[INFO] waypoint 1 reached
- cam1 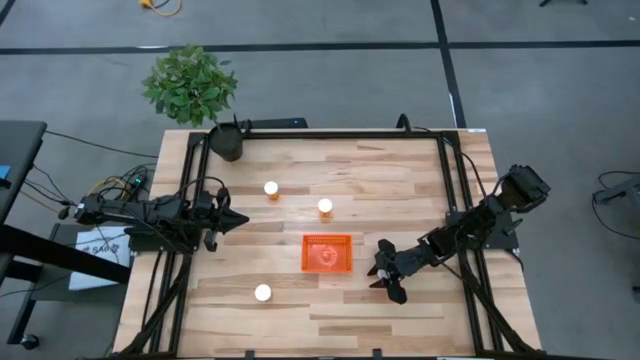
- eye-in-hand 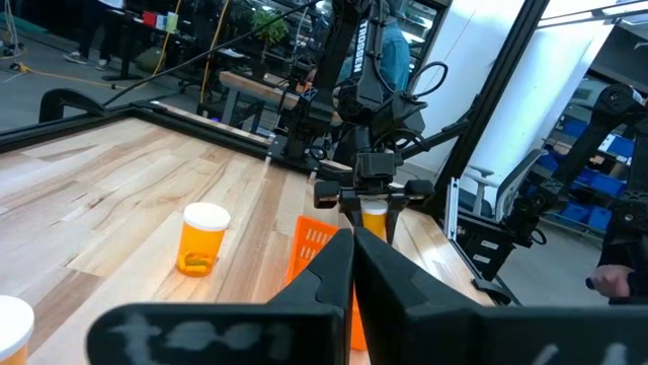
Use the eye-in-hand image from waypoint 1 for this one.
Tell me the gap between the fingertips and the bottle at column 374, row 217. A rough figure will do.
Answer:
About 40 centimetres
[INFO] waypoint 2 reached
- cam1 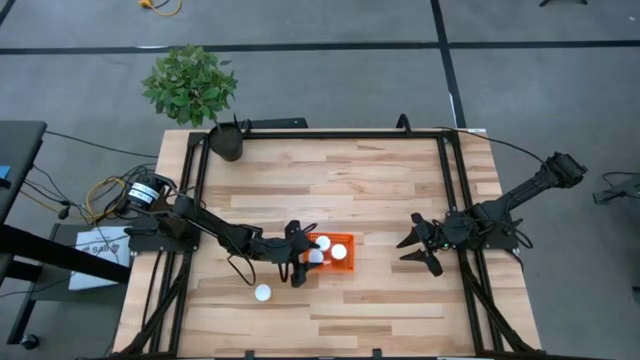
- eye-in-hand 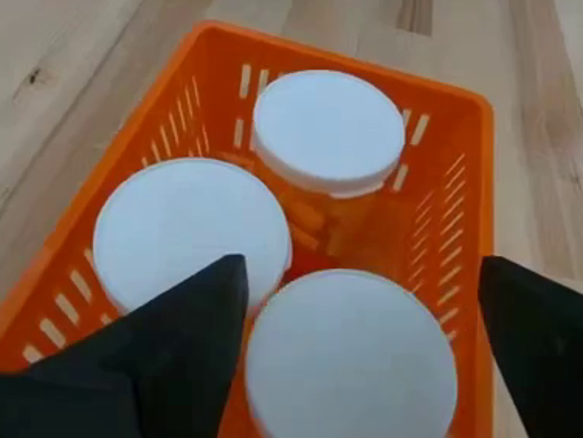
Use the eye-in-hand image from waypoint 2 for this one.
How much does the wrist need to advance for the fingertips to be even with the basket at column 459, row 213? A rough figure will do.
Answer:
About 6 centimetres
